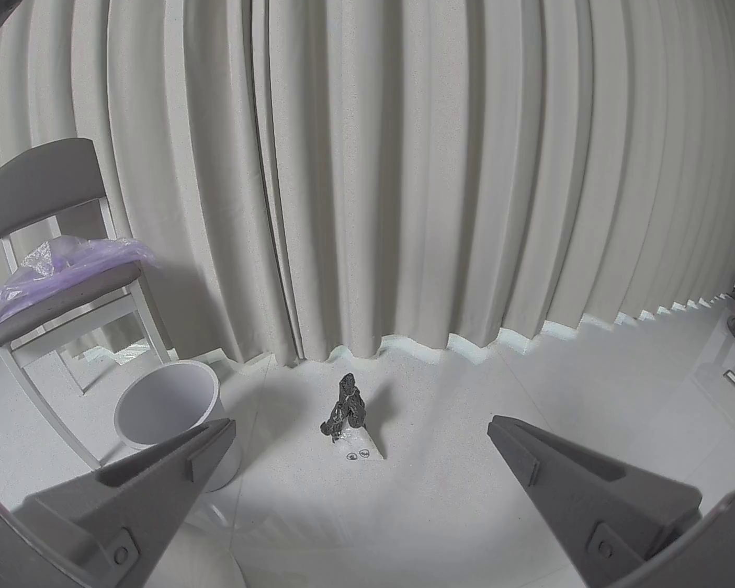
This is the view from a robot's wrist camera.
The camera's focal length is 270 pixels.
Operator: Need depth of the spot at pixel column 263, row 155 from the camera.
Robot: 549 mm
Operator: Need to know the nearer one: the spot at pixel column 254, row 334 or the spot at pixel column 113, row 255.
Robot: the spot at pixel column 113, row 255
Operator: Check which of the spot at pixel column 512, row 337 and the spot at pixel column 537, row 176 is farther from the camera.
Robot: the spot at pixel column 512, row 337
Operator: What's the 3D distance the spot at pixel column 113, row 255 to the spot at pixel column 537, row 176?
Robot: 1130 mm
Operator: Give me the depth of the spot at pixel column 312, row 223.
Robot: 649 mm
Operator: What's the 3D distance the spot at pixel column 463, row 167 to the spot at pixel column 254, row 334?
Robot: 786 mm
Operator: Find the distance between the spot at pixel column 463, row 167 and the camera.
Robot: 610 mm
